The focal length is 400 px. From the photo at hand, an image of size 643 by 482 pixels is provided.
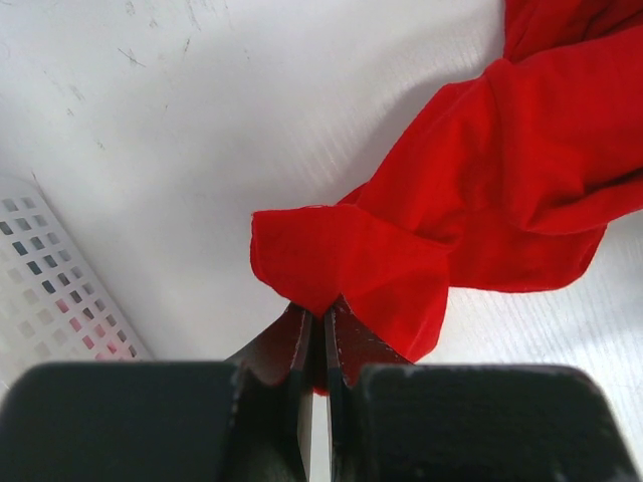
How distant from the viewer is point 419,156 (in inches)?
6.66

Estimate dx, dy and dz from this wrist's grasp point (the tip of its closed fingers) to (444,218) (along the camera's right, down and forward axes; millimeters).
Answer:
(58, -31, 35)

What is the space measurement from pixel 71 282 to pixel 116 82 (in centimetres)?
10.4

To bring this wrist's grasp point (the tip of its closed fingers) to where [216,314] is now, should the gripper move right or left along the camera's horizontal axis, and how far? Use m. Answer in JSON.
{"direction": "left", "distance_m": 0.062}

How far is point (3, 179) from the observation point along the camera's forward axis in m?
0.193

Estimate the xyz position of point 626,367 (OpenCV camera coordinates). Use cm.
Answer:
(17.2, 6.8, 22.1)

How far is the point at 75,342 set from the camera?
0.585 ft

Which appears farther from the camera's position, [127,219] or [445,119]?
[127,219]

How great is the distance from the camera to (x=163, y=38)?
191 mm

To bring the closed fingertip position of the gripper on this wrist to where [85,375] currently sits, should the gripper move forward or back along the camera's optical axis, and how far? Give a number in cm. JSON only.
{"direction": "back", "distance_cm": 11.6}

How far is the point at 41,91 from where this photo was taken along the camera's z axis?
0.666 ft

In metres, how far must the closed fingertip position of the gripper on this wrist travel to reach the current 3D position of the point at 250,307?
0.092

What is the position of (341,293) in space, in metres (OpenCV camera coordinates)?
(0.006, 0.015, 0.130)

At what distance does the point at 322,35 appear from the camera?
184mm

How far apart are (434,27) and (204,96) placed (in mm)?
115

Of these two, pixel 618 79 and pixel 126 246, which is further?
pixel 126 246

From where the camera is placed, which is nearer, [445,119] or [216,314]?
[445,119]

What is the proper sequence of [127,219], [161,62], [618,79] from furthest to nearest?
[127,219] → [161,62] → [618,79]

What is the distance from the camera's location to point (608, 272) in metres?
0.206

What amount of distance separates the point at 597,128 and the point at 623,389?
0.162 meters

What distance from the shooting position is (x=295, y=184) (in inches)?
8.13

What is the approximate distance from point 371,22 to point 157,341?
0.213 metres

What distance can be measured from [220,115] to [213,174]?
0.030m

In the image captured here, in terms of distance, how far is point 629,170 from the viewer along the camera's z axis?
16.1 cm

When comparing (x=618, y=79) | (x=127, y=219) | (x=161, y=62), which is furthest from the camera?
(x=127, y=219)

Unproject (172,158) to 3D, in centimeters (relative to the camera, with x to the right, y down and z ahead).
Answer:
(-8.0, -4.7, 20.8)

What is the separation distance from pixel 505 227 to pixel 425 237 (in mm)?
39
